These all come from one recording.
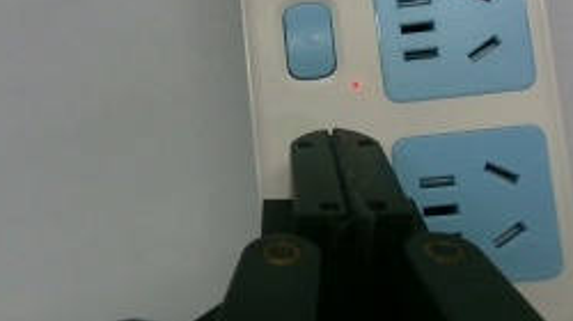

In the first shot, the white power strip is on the right.
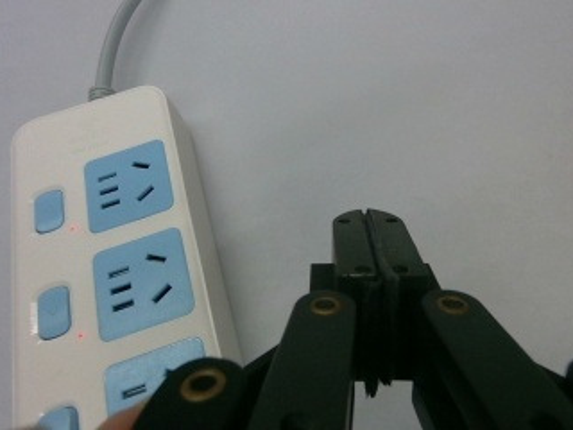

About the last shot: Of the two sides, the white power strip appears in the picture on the left.
